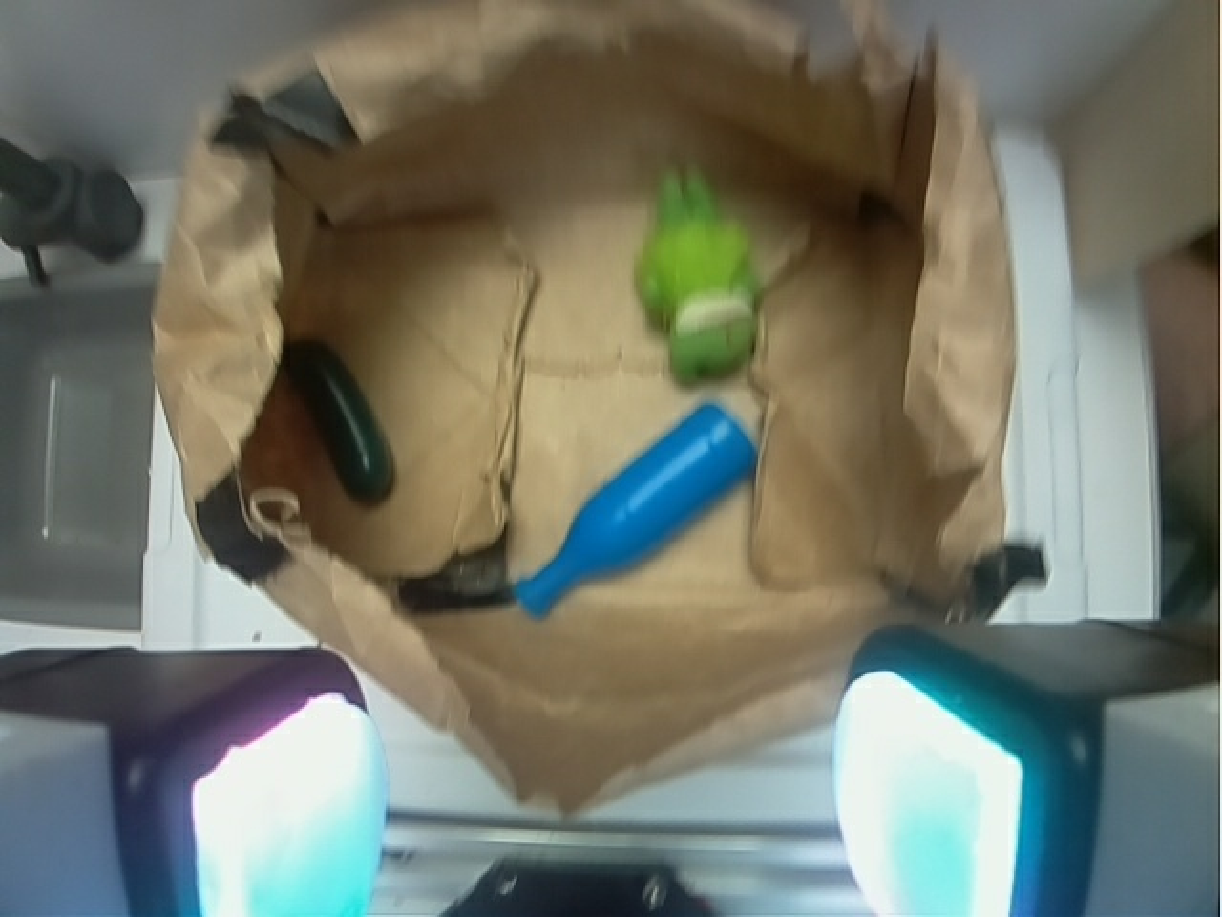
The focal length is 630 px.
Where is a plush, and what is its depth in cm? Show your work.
Position in the image: (699, 285)
Edges: (670, 176), (720, 377)
Size in the image = √((720 − 670)² + (377 − 176)²) = 207 px
True size ≈ 8.6 cm
Distance from the camera = focal length × true size / size in the image = 630 × 8.6 / 207 = 26.2 cm
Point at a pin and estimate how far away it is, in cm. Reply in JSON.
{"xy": [640, 509], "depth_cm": 24.7}
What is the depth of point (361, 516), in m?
0.270
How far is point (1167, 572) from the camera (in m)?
0.260
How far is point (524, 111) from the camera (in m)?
0.232
